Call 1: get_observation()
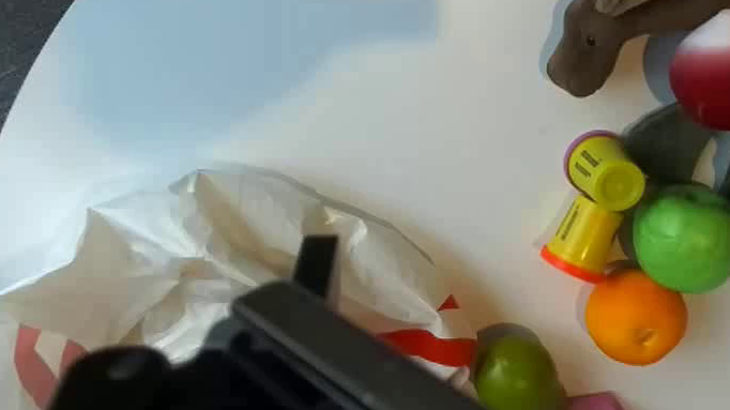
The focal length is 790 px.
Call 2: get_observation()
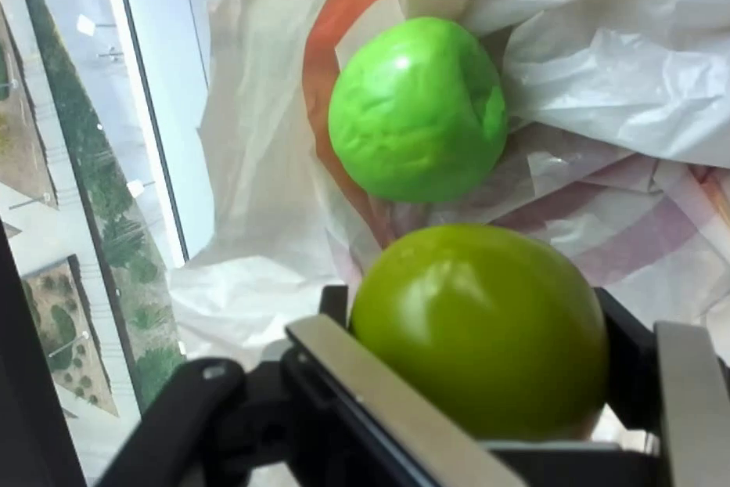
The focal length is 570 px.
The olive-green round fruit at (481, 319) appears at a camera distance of 0.124 m.
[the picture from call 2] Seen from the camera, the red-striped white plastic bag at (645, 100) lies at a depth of 0.229 m.
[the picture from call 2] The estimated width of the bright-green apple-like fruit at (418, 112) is 0.072 m.
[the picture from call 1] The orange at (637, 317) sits 0.580 m from the camera.
